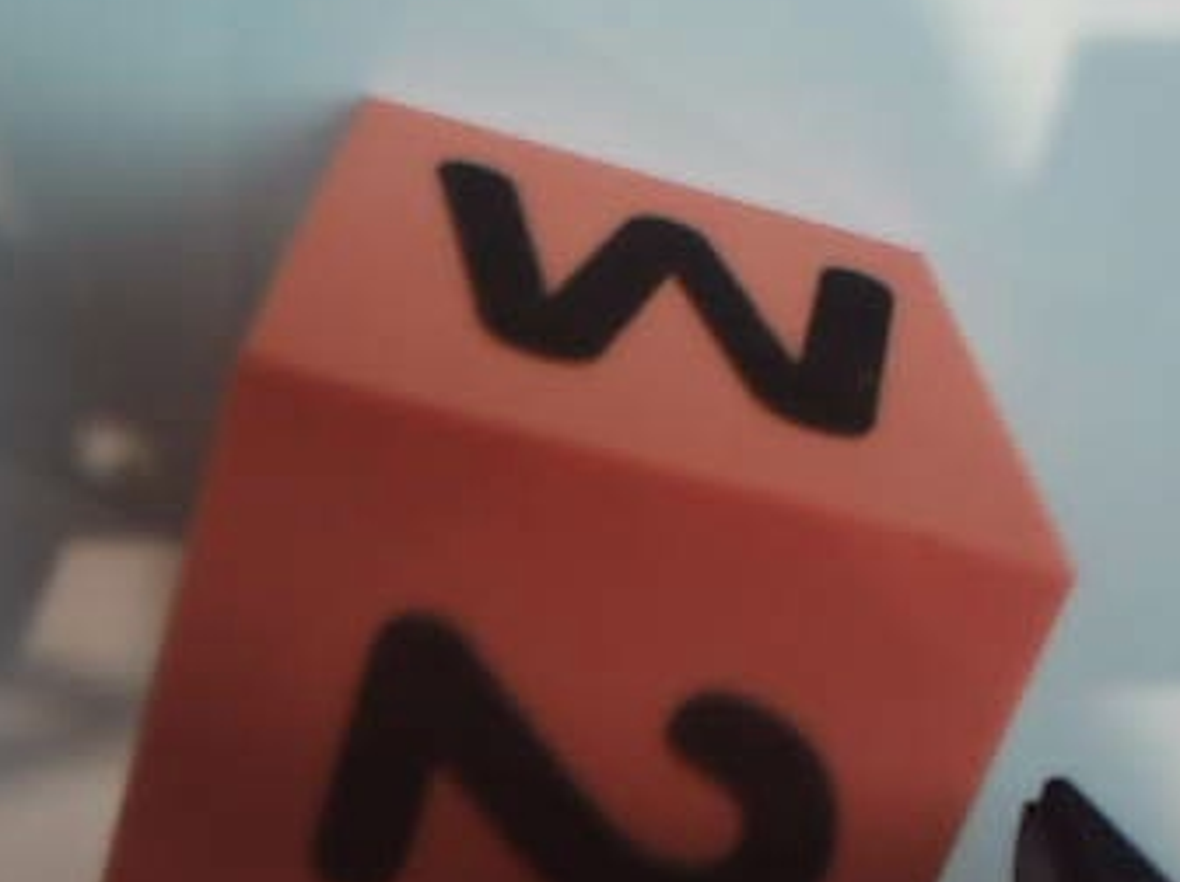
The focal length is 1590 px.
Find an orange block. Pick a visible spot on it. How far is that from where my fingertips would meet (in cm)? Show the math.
Where the fingertips would meet: pixel (445, 838), depth ≈ 9.6 cm
Orange block: pixel (625, 589), depth ≈ 9.8 cm
Ahead = object depth - fingertip depth = 9.8 - 9.6 = 0.2 cm
Right of the fingertips ≈ 1.1 cm
Down from the fingertips ≈ -1.4 cm
Straight-line distance = sqrt(ahead^2 + right^2 + down^2) = sqrt(0.2^2 + 1.1^2 + (-1.4)^2) = 1.8 cm
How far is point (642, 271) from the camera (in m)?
0.121
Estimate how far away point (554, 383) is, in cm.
10.0
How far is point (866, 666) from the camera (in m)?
0.099
